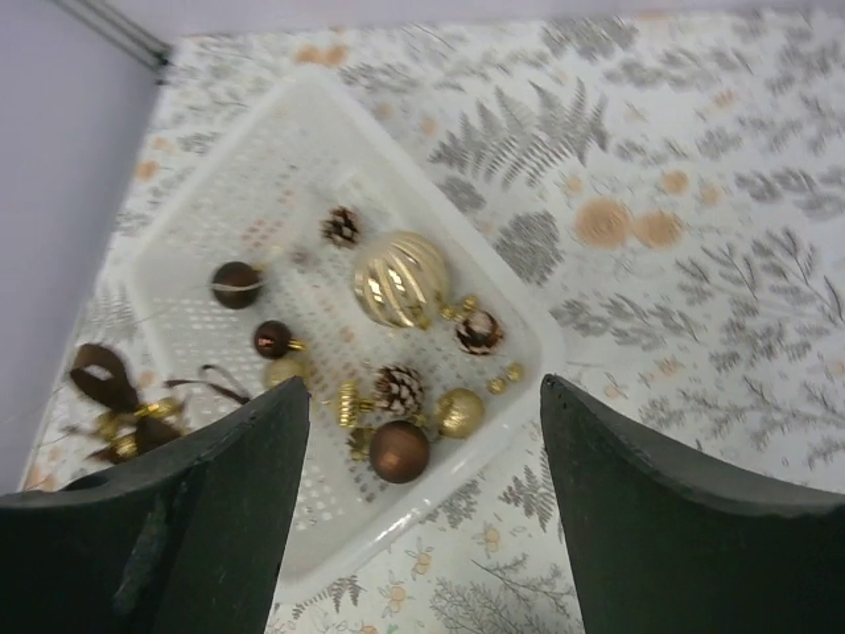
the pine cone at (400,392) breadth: 0.04 m
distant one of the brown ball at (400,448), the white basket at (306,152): the white basket
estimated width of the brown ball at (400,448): 0.04 m
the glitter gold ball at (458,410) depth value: 0.38 m
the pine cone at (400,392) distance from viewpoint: 0.39 m
